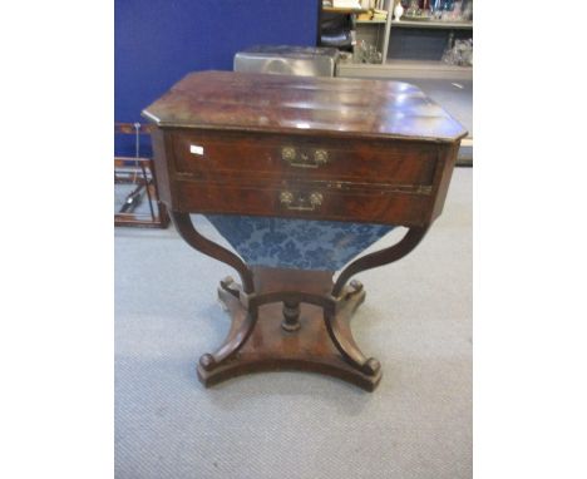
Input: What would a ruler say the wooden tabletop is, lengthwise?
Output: 0.597 m, roughly.
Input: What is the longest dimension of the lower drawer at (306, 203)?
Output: Probably 0.461 m.
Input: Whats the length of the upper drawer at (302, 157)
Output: around 0.460 m
